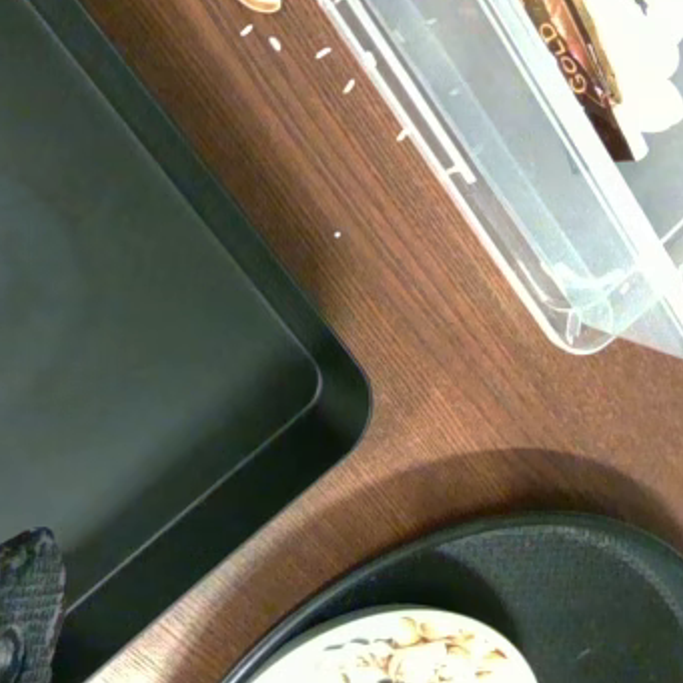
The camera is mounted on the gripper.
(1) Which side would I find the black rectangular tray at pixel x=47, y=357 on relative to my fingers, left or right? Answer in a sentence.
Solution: For alignment with the black rectangular tray, the direction of travel is left.
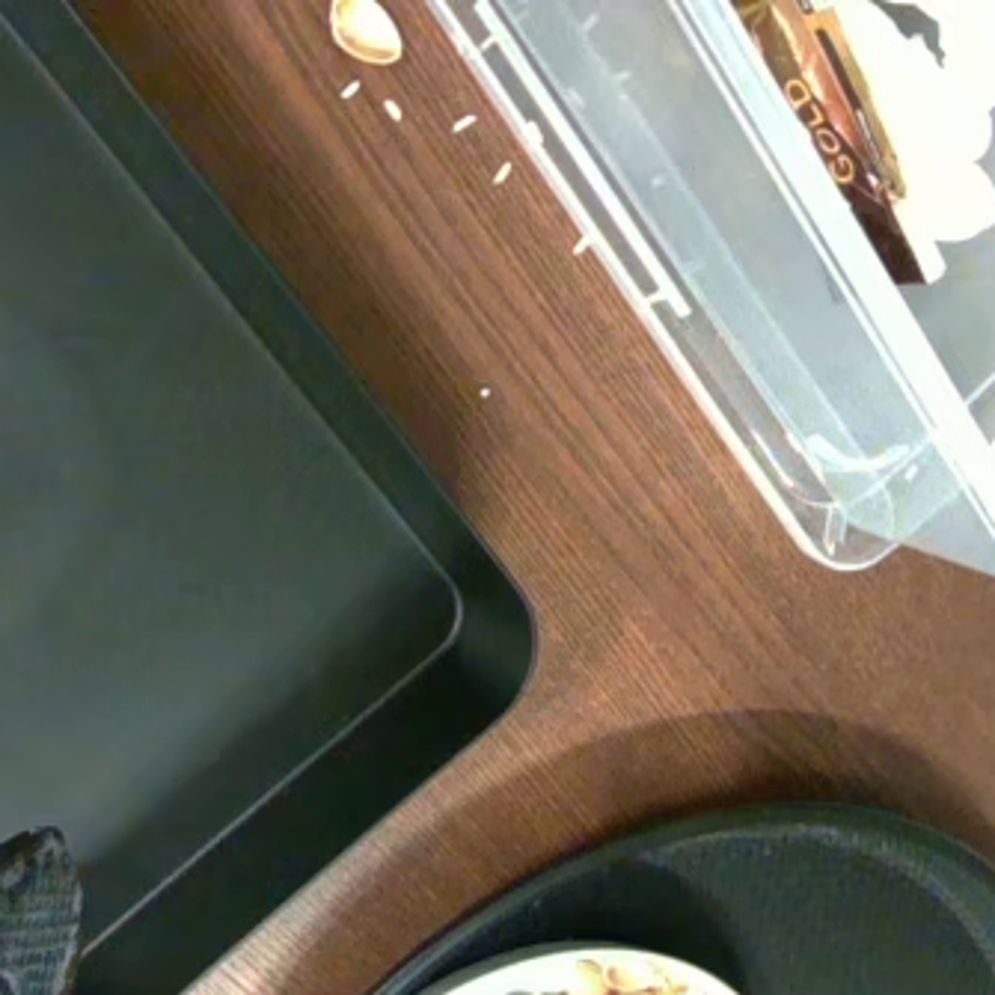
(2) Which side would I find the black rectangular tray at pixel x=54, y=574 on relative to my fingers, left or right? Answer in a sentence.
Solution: For alignment with the black rectangular tray, the direction of travel is left.
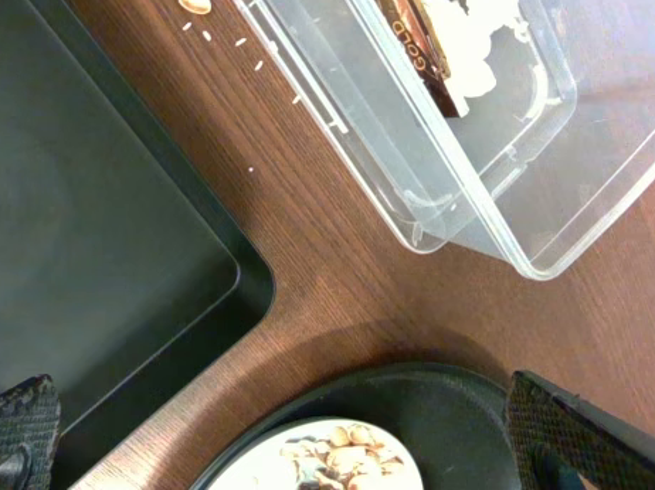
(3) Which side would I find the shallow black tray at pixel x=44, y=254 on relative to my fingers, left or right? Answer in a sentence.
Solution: For alignment with the shallow black tray at pixel x=44, y=254, the direction of travel is left.
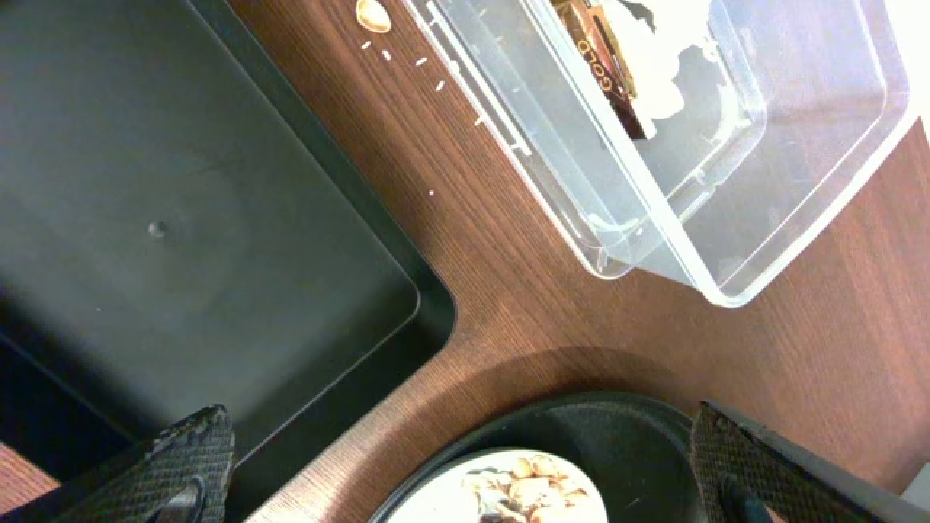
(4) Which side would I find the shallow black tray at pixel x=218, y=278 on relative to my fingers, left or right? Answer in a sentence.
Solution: For alignment with the shallow black tray at pixel x=218, y=278, the direction of travel is left.
